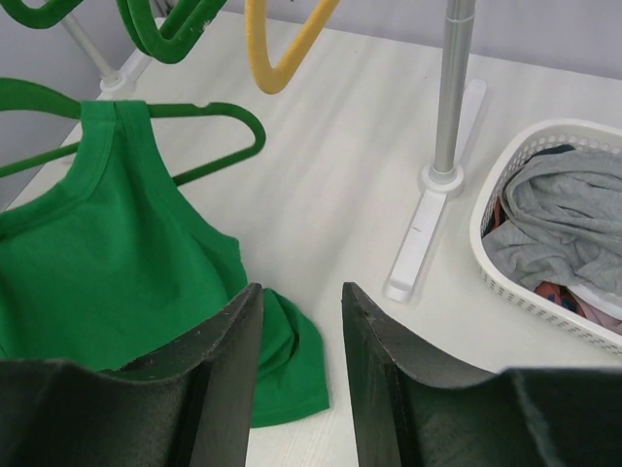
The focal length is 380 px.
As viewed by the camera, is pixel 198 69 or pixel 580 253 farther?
pixel 198 69

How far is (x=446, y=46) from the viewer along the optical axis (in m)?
0.344

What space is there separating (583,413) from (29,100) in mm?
348

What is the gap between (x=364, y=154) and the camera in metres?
0.581

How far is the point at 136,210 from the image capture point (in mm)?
331

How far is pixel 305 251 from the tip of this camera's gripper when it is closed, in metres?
0.375

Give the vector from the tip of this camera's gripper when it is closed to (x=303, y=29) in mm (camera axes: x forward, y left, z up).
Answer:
(57, 0, 133)

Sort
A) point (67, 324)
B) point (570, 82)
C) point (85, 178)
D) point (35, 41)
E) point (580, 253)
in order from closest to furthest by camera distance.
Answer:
point (85, 178)
point (67, 324)
point (580, 253)
point (570, 82)
point (35, 41)

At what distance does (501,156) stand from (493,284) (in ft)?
0.491

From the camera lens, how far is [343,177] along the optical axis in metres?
0.568

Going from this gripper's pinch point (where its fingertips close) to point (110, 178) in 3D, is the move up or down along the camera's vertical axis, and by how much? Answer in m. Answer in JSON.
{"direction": "up", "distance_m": 0.068}

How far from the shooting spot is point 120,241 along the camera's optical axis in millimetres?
330

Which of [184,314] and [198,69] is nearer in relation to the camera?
[184,314]

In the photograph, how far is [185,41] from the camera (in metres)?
0.218

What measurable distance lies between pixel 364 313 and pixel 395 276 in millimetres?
373

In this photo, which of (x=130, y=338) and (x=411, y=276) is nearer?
(x=130, y=338)

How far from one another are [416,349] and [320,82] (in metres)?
0.652

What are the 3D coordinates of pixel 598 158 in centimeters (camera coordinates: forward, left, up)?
(42.6, -32.5, 8.9)

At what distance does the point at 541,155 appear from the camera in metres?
0.460

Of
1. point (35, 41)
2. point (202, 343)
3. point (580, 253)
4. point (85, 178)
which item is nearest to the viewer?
point (202, 343)

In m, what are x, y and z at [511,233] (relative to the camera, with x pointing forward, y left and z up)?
(0.426, -0.226, 0.004)

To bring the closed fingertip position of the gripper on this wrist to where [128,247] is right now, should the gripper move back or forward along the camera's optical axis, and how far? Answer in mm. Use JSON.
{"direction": "forward", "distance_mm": 181}

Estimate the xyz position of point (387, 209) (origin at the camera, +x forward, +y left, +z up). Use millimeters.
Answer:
(533, -107, 38)

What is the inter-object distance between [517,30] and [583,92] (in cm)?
13.7

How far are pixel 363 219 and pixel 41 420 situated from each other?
20.15 inches

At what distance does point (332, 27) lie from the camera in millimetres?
724

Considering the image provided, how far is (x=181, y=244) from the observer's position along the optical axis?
0.355 metres
